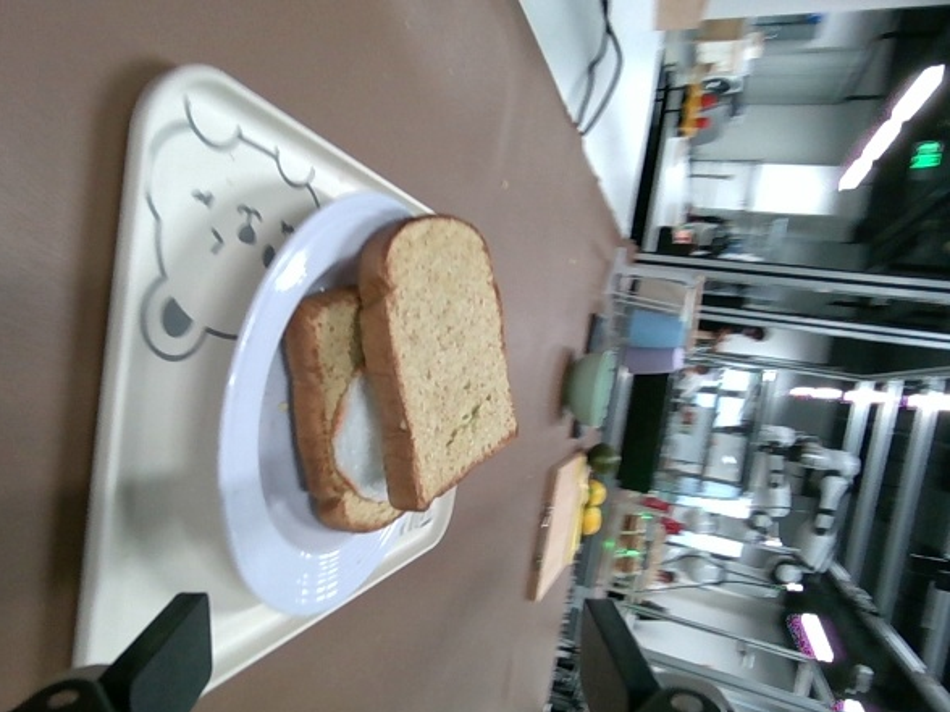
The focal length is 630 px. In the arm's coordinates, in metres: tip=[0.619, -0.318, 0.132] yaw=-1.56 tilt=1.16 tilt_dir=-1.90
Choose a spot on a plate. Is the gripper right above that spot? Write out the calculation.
Plate: at (301, 565)
Going straight down, the gripper lands at: (55, 516)
Gap right in the picture ~ 0.109 m
Gap up in the picture ~ -0.095 m
Picture right, in the arm's axes = (cos(yaw), sin(yaw)) = (cos(-1.56), sin(-1.56)) = (0.011, -1.000)
Picture up, in the arm's axes = (-sin(yaw), cos(yaw)) = (1.000, 0.011)
Move = gap right * picture right + gap up * picture up = 0.109 * (0.011, -1.000) + (-0.095) * (1.000, 0.011) = (-0.094, -0.110) m
Target = tip + move = (0.619, -0.318) + (-0.094, -0.110) = (0.525, -0.428) m
Length of the move = sqrt((-0.094)**2 + (-0.110)**2) = 0.145 m
Lined up (within 0.02 m)? 0.145 >= 0.02, so no
